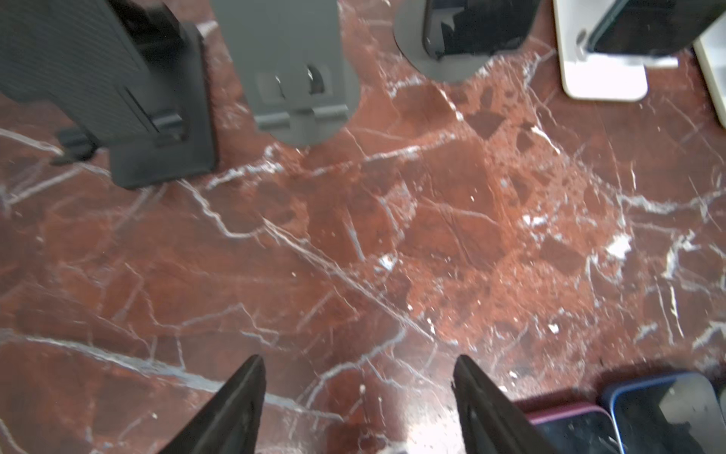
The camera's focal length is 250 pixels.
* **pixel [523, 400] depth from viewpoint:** 16.9 centimetres
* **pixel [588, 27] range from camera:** 20.5 centimetres
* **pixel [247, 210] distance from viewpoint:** 18.2 centimetres
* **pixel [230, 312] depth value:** 17.1 centimetres
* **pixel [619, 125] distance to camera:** 20.2 centimetres
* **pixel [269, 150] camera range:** 18.9 centimetres
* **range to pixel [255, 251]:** 17.8 centimetres
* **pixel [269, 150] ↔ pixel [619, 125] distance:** 27.6 centimetres
